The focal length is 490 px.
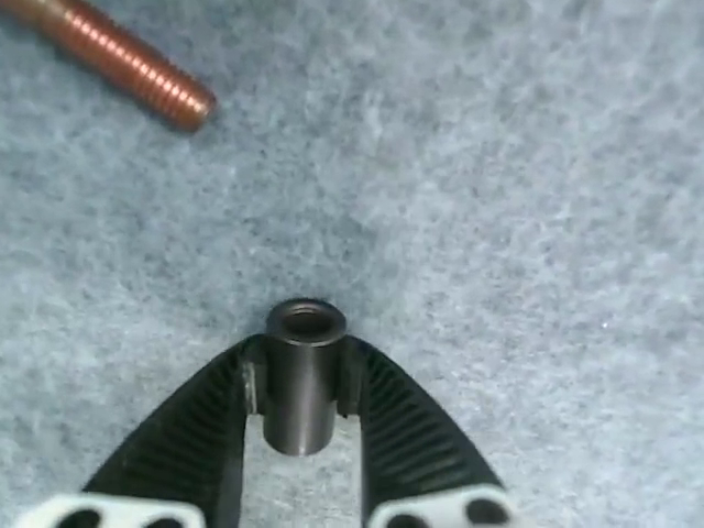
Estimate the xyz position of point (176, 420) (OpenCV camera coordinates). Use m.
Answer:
(-0.034, 0.029, 0.094)

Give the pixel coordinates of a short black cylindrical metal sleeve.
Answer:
(300,403)

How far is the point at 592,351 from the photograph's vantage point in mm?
119

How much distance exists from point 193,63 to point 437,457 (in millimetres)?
83

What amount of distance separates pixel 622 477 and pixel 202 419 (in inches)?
4.57

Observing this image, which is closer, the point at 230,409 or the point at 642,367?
the point at 230,409

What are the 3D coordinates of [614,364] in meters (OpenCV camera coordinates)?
(0.061, 0.024, 0.120)

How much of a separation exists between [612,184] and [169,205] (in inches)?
3.57

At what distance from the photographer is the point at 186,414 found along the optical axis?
0.096 meters

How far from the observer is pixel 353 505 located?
0.153 meters

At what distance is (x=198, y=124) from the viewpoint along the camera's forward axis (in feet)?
0.303

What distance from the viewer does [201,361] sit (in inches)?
4.97

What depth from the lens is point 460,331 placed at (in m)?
0.118

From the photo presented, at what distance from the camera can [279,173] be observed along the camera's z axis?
3.99 inches

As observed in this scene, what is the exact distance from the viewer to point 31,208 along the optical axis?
4.27 inches

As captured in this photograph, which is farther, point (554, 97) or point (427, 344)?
point (427, 344)

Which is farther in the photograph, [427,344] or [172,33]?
[427,344]

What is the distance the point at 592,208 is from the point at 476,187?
2.4 centimetres
